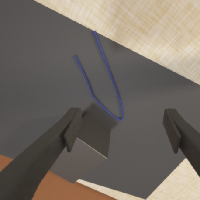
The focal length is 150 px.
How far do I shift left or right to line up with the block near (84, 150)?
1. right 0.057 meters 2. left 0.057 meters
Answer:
2
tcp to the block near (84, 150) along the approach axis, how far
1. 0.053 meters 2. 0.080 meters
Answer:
1
